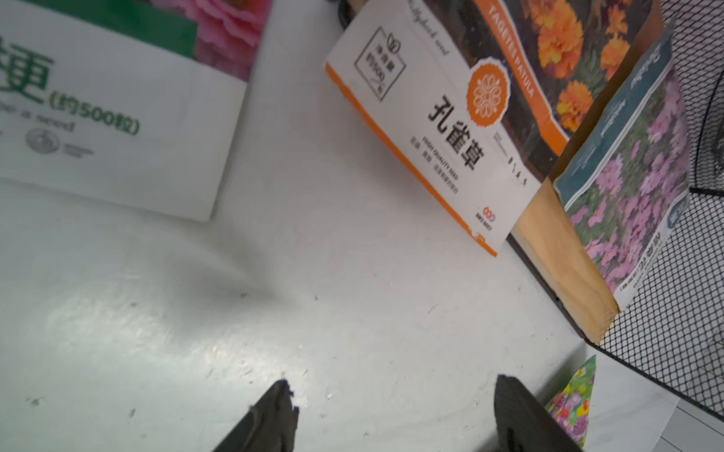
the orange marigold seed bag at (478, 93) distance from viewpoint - 10.6 cm
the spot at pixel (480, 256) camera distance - 16.3 cm
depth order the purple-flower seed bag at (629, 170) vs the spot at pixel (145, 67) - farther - The purple-flower seed bag at (629, 170)
